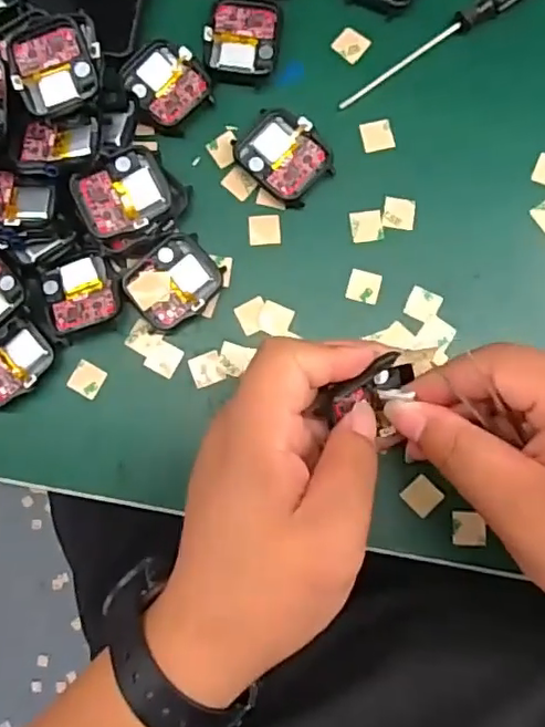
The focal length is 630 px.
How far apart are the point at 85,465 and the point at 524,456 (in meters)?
0.197

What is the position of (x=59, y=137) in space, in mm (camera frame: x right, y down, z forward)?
(-103, -109, 292)

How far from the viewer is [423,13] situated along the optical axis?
32.7 cm

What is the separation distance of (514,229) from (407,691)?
219 millimetres

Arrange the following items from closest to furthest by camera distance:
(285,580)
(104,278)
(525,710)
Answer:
1. (285,580)
2. (525,710)
3. (104,278)

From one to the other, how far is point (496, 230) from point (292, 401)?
0.508 feet

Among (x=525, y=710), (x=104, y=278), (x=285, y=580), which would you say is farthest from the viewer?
(x=104, y=278)

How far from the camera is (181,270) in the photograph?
30.8 centimetres

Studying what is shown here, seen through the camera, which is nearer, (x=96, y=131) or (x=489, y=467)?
(x=489, y=467)

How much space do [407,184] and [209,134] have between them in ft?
0.344

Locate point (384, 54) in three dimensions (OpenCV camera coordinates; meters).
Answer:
(0.057, -0.161, 0.328)

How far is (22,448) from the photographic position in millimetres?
310

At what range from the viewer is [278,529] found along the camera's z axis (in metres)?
0.235

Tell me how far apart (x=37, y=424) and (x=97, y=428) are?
3.1 centimetres

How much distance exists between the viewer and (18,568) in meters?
1.030

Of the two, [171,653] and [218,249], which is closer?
[171,653]

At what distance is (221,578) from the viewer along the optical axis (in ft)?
0.776

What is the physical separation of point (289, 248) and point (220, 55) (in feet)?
0.346

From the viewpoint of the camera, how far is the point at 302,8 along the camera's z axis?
0.326 metres

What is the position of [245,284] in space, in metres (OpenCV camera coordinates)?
(-0.014, -0.040, 0.318)

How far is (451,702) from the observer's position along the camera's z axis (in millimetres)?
272

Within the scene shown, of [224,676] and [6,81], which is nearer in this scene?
[224,676]

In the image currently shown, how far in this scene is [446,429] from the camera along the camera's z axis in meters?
0.260
